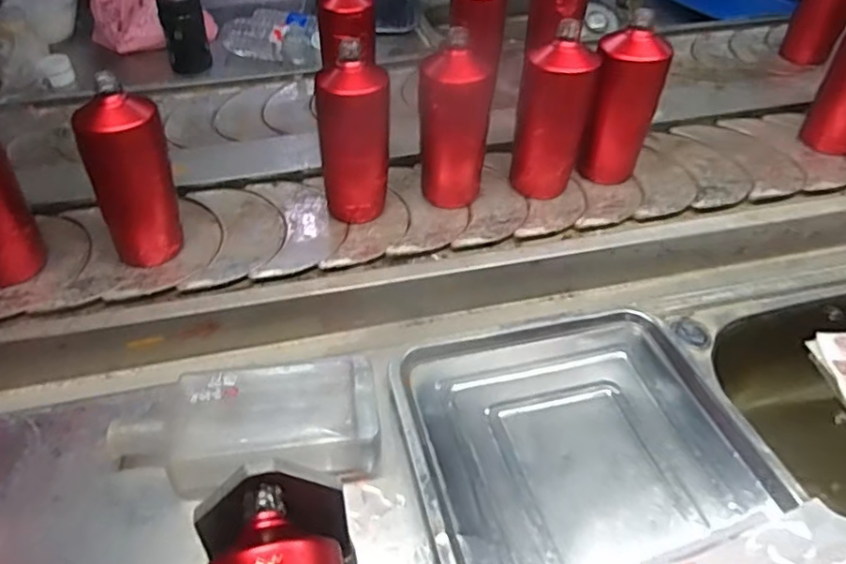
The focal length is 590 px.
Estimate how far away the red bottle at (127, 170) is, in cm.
62.3
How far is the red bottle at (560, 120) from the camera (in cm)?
70.0
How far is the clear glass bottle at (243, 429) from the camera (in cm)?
50.2
